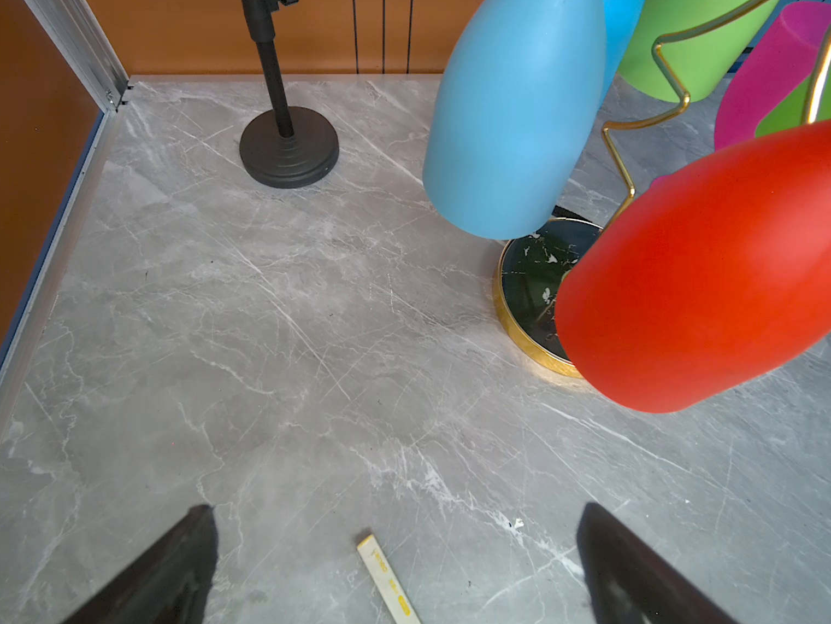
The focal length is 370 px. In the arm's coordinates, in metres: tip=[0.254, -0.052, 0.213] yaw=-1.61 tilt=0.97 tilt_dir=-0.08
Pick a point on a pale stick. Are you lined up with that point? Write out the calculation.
Pale stick: at (393, 590)
Where the gripper would land, going straight down: (385, 528)
Gap right in the image ≈ 0.005 m
Gap up in the image ≈ -0.035 m
Image right, in the arm's axes = (cos(yaw), sin(yaw)) = (cos(-1.61), sin(-1.61)) = (-0.039, -0.999)
Image up, in the arm's axes = (-sin(yaw), cos(yaw)) = (0.999, -0.039)
Move = gap right · image right + gap up · image up = 0.005 · (-0.039, -0.999) + (-0.035) · (0.999, -0.039) = (-0.035, -0.004) m
New position = tip + move = (0.254, -0.052) + (-0.035, -0.004) = (0.219, -0.056) m
Length of the move = √((-0.035)² + (-0.004)²) = 0.035 m
Lined up (within 0.02 m)? 0.035 ≥ 0.02, so no
